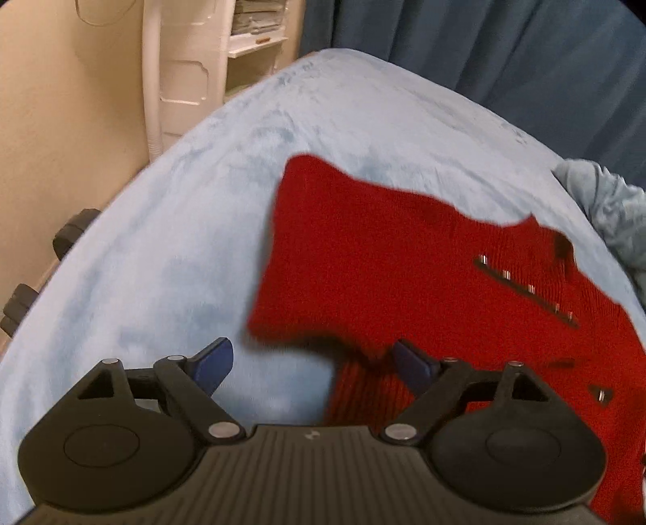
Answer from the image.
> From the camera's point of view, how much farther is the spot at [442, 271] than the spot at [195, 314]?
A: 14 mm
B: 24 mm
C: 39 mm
C
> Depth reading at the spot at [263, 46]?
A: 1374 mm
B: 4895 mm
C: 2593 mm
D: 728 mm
D
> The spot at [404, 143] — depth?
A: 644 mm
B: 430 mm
B
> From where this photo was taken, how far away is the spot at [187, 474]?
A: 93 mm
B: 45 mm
B
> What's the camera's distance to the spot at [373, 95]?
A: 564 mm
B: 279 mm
A
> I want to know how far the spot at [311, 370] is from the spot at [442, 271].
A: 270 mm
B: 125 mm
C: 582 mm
B
